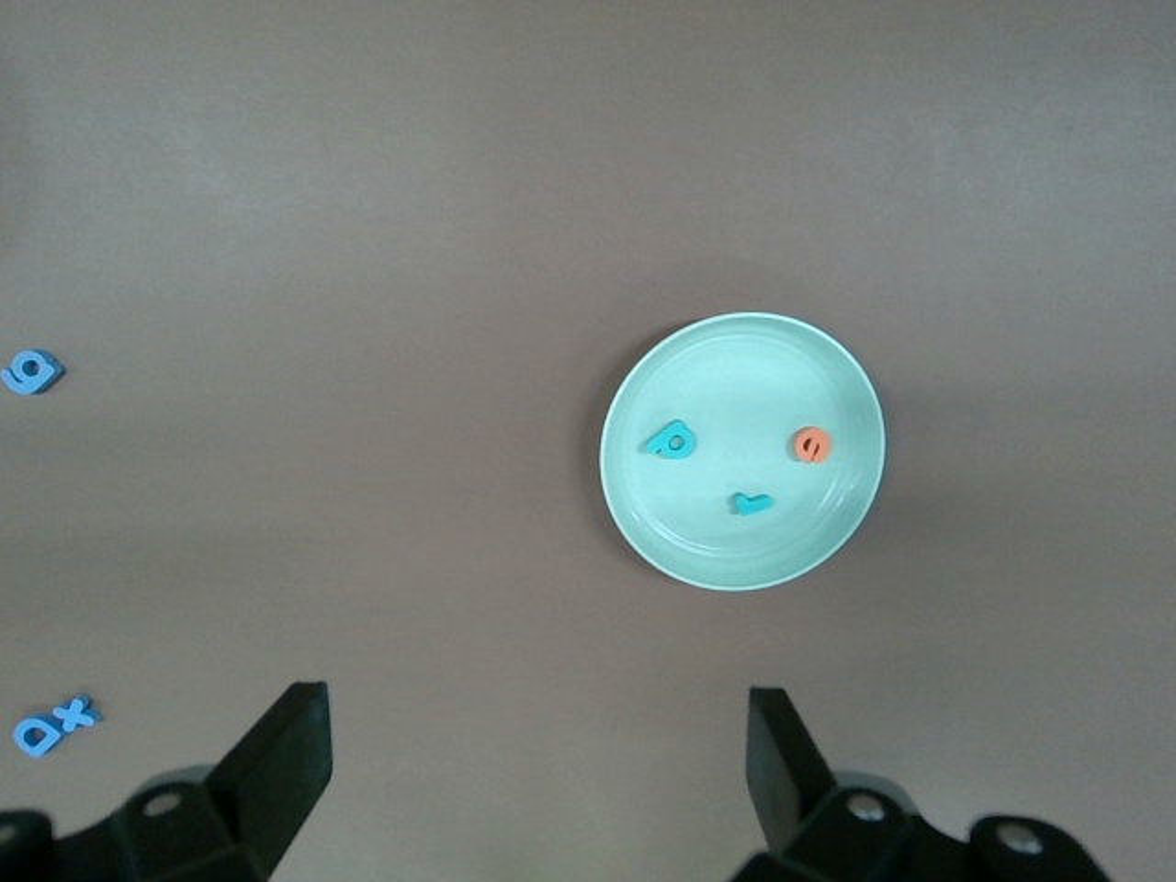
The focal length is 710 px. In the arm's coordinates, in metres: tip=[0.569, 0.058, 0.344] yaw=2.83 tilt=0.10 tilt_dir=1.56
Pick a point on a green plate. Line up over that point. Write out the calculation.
Green plate: at (735, 377)
Spot straight below the gripper: (556, 422)
Gap right in the picture ≈ 0.126 m
Gap up in the picture ≈ 0.030 m
Picture right, in the arm's axes = (cos(yaw), sin(yaw)) = (cos(2.83), sin(2.83)) = (-0.952, 0.307)
Picture up, in the arm's axes = (-sin(yaw), cos(yaw)) = (-0.307, -0.952)
Move = gap right * picture right + gap up * picture up = 0.126 * (-0.952, 0.307) + 0.030 * (-0.307, -0.952) = (-0.129, 0.010) m
Goal = tip + move = (0.569, 0.058) + (-0.129, 0.010) = (0.440, 0.068) m
Length of the move = sqrt((-0.129)^2 + 0.010^2) = 0.129 m
Lined up before the move (within 0.02 m)? 0.129 >= 0.02, so no
